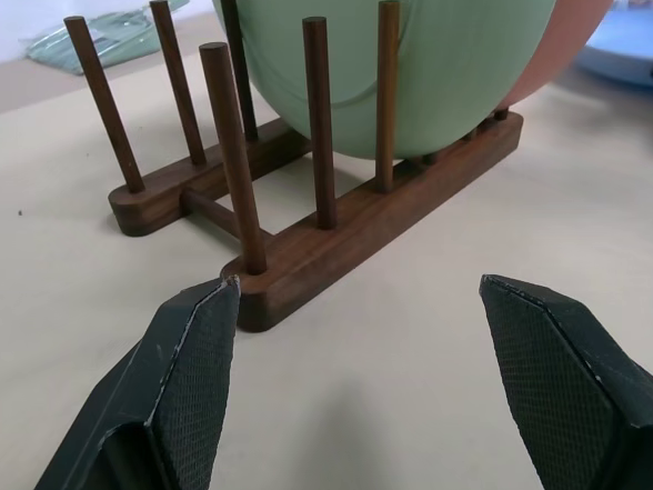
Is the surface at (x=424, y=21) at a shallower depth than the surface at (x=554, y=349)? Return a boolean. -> false
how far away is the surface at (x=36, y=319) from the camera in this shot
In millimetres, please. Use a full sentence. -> The depth of the surface at (x=36, y=319) is 176 mm.
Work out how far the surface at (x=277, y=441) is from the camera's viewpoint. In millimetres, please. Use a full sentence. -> The distance between the camera and the surface at (x=277, y=441) comes out to 131 mm.
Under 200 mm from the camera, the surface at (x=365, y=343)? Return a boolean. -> true
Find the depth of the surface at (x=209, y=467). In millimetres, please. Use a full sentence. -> The camera sees the surface at (x=209, y=467) at a depth of 79 mm.
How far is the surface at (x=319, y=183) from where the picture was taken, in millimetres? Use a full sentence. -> Seen from the camera, the surface at (x=319, y=183) lies at a depth of 178 mm.
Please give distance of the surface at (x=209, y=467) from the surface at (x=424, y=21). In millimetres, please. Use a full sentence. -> A string stretched from the surface at (x=209, y=467) to the surface at (x=424, y=21) would measure 160 mm.
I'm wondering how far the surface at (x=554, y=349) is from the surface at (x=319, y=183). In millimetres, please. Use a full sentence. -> The surface at (x=554, y=349) lies at a distance from the surface at (x=319, y=183) of about 119 mm.
